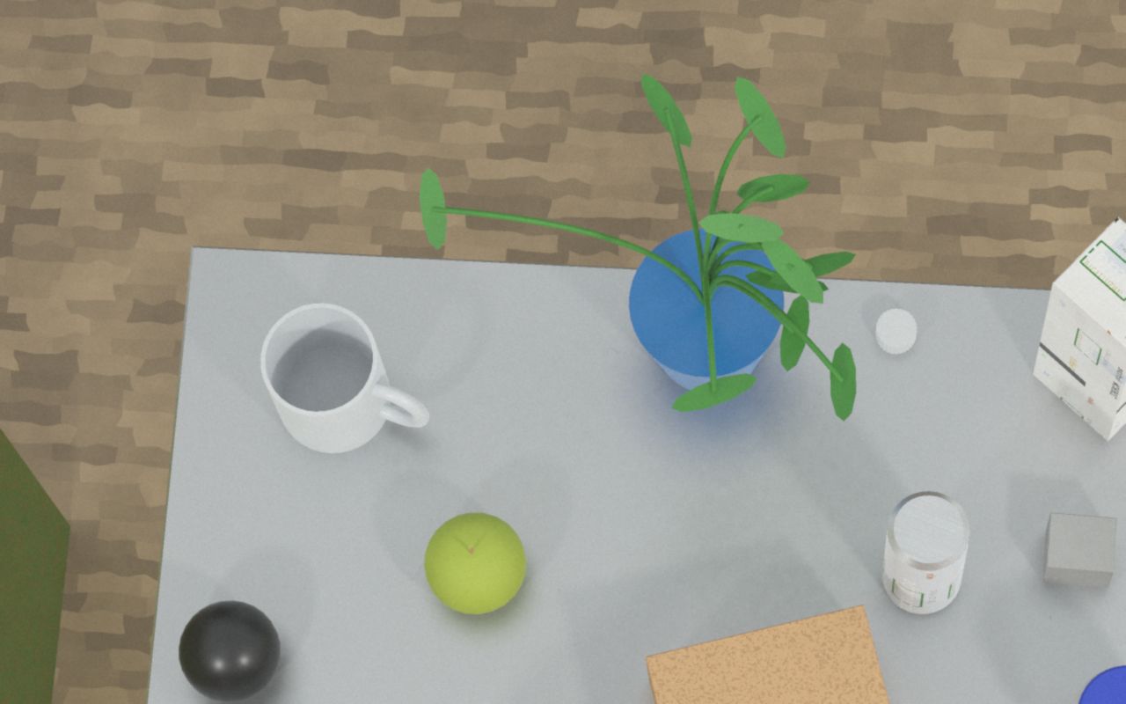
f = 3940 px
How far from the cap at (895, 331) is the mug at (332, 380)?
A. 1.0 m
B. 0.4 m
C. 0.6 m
B
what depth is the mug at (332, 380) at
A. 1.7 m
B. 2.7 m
B
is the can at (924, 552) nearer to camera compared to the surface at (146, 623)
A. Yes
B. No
A
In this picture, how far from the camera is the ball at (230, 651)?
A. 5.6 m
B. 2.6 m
B
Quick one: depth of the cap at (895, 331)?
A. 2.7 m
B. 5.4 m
A
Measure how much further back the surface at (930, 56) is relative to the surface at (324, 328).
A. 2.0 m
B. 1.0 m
B
